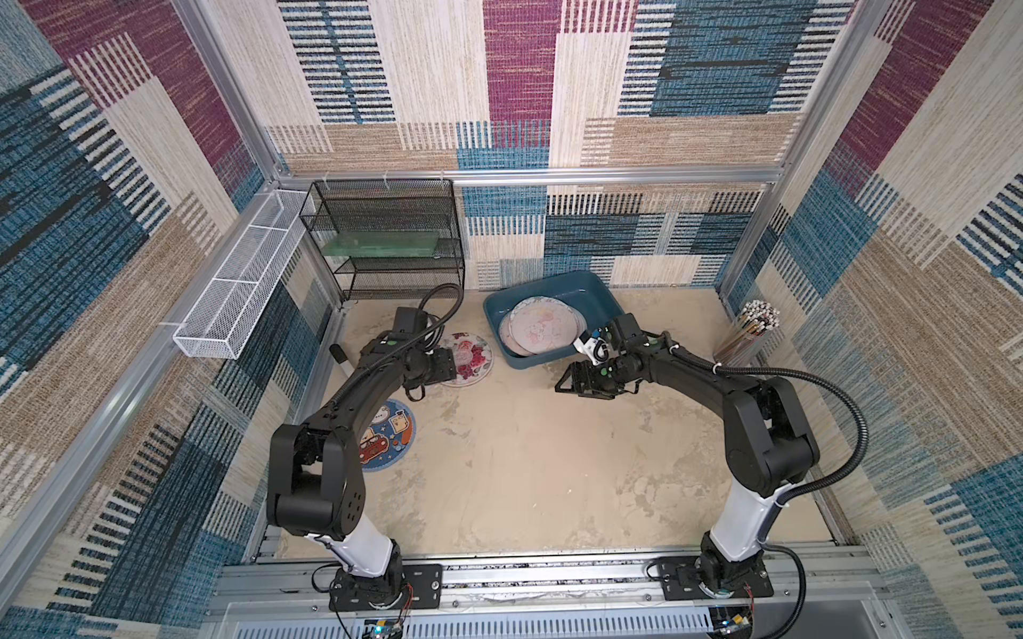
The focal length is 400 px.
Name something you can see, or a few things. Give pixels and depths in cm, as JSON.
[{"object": "teal plastic storage box", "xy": [601, 308], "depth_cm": 117.2}]
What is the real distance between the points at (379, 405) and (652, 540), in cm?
60.0
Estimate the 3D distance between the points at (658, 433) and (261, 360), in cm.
91.8
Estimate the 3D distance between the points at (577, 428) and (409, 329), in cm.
46.5
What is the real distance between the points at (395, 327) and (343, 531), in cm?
35.4
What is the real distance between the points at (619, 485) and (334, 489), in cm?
61.2
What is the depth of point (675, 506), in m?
0.839
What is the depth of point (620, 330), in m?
0.787
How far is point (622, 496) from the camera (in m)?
0.856
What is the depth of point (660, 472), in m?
0.886
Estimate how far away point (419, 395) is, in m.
1.013
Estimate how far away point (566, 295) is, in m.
1.222
